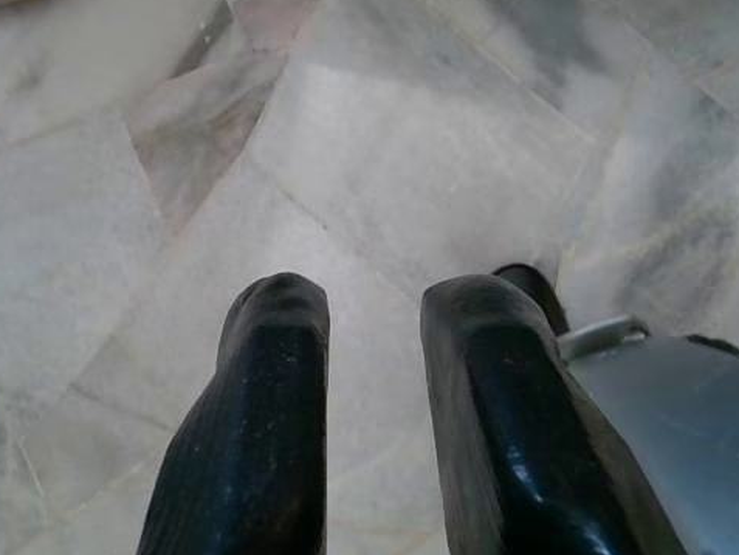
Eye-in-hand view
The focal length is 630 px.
the point at 680,248 distance to camera ... 0.602 m
the point at 724,96 camera depth ... 0.591 m
the point at 589,96 distance to camera ... 0.605 m
